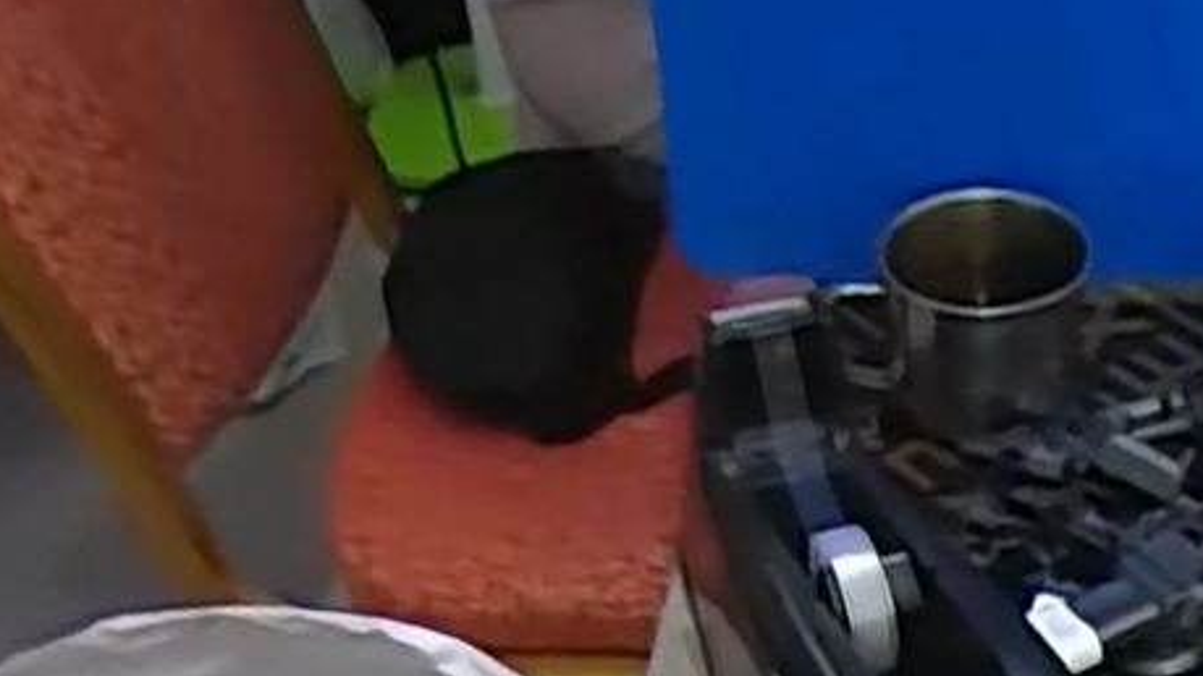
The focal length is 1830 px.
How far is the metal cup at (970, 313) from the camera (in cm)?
68.1
